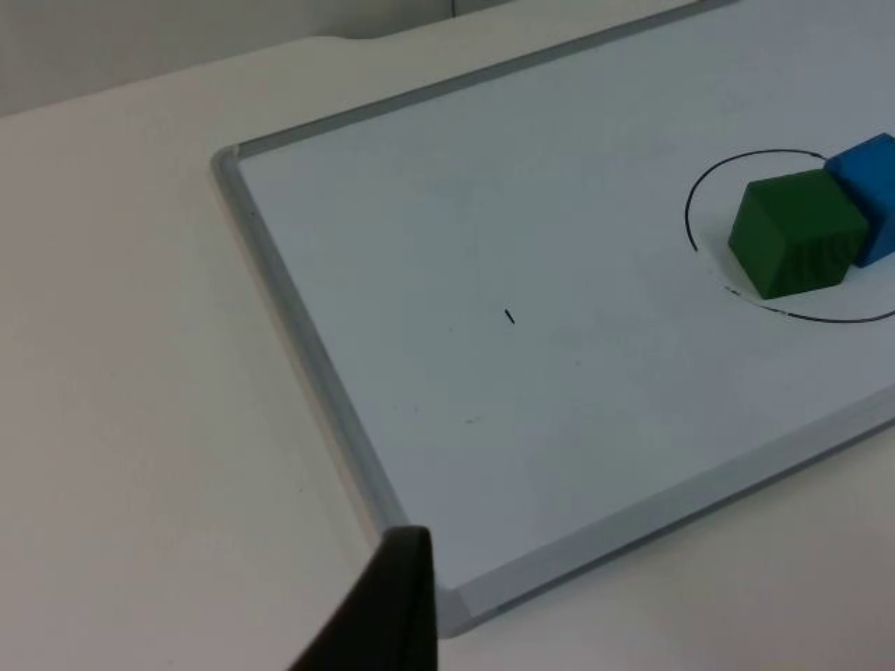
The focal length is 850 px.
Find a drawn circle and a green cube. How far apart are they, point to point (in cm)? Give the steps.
Drawn circle: at (803, 315), depth: about 50.2 cm
Green cube: at (800, 231), depth: about 48.1 cm
Difference in the image plane: about 4.7 cm
Depth difference = 50.2 - 48.1 = 2.1 cm
Total distance = sqrt(difference in the image plane^2 + depth difference^2) = sqrt(4.7^2 + 2.1^2) = 5.1 cm
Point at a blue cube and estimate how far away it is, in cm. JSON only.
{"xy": [862, 168], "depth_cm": 50.4}
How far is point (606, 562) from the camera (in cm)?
40.9
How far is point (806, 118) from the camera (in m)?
0.621
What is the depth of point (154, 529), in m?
0.431
